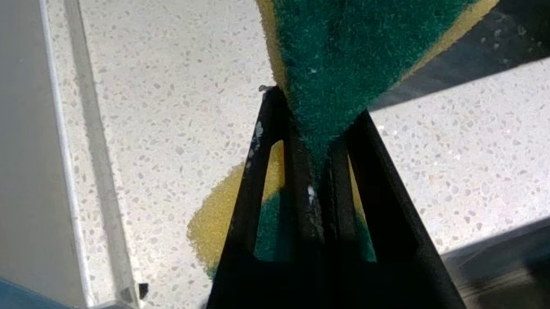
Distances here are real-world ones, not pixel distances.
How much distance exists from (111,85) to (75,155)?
3.25 inches

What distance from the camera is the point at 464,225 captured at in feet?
1.051

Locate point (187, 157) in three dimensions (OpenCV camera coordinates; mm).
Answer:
(-58, 2, 342)

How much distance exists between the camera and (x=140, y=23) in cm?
38.2

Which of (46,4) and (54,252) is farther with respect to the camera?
(46,4)

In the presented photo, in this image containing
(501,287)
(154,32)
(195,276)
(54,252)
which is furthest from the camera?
(501,287)

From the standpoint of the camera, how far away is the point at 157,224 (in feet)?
1.062

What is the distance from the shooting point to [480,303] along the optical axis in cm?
106.9

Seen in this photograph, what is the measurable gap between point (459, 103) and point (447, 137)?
0.090 feet

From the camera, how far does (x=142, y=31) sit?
1.245 feet

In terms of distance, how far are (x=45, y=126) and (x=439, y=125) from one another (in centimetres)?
24.1

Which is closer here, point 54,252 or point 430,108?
point 54,252

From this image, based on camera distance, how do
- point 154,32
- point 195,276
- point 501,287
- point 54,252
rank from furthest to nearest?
1. point 501,287
2. point 154,32
3. point 195,276
4. point 54,252

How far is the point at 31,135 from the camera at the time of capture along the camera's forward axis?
24.8 centimetres

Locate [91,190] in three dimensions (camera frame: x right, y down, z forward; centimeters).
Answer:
(-10.1, 2.0, 28.7)

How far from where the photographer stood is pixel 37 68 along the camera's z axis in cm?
29.0

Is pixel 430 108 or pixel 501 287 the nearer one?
pixel 430 108

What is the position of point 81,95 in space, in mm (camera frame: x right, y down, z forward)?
(-119, -36, 317)

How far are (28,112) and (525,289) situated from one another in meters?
1.065

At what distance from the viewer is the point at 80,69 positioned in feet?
1.085

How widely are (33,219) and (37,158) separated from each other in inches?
1.50

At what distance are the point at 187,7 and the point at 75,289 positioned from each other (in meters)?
0.225

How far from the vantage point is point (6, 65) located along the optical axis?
0.240 meters
